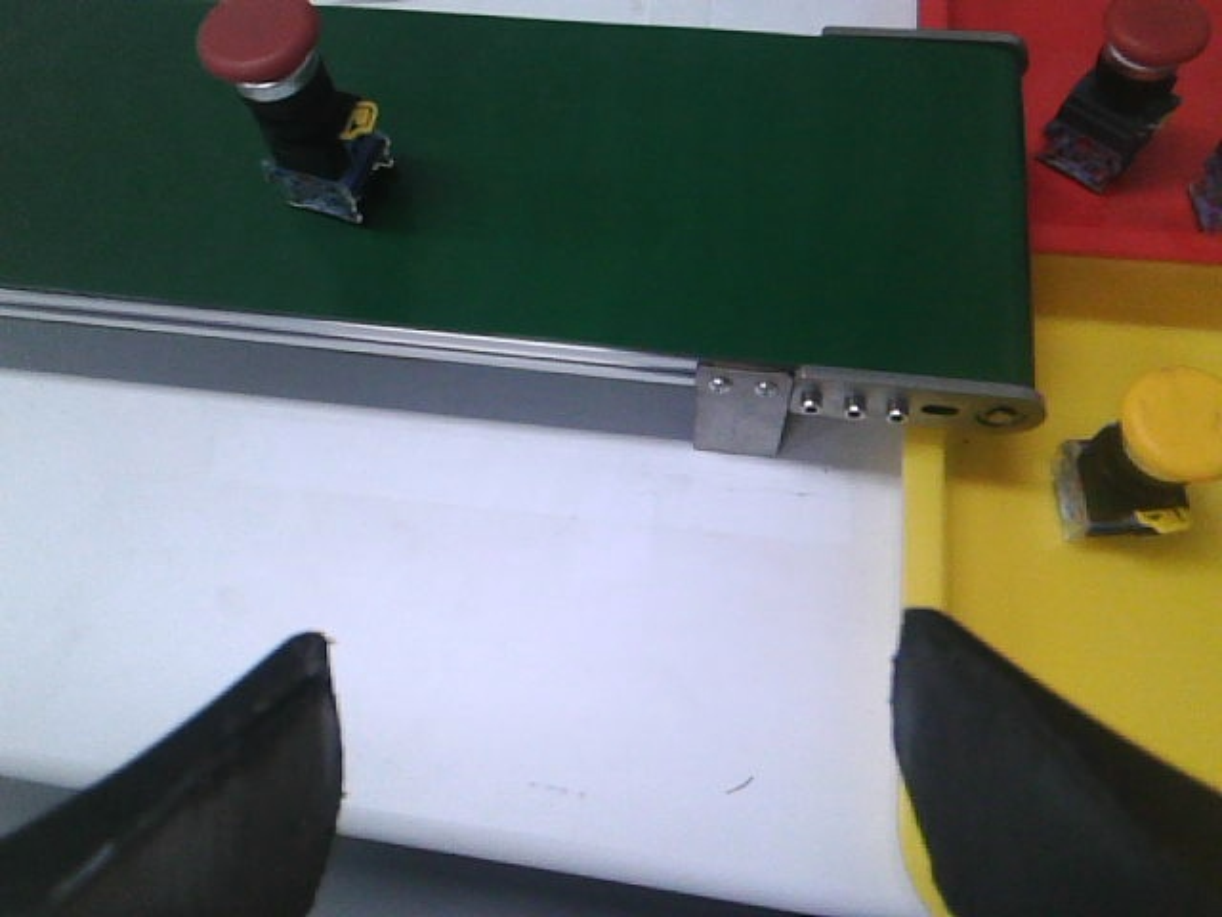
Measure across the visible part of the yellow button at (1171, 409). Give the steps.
Physical size ≈ 3.6 cm
Edge pixels: (1171, 367), (1171, 480)
Size in pixels = 480 - 367 = 113 px
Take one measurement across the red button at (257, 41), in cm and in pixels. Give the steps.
Physical size ≈ 3.7 cm
Edge pixels: (197, 41), (316, 41)
Size in pixels = 316 - 197 = 119 px
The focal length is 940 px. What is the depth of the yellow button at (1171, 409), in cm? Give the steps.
Distance = focal length · physical size / size in pixels = 940 · 3.6 / 113 = 29.9 cm
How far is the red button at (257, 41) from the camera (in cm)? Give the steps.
Distance = focal length · physical size / size in pixels = 940 · 3.7 / 119 = 29.2 cm
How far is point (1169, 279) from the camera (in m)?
0.369
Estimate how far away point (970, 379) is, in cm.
30.8
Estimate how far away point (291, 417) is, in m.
0.399
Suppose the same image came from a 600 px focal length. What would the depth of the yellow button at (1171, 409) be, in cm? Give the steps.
Distance = focal length · physical size / size in pixels = 600 · 3.6 / 113 = 19.1 cm
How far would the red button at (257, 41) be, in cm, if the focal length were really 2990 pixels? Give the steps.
Distance = focal length · physical size / size in pixels = 2990 · 3.7 / 119 = 93.0 cm
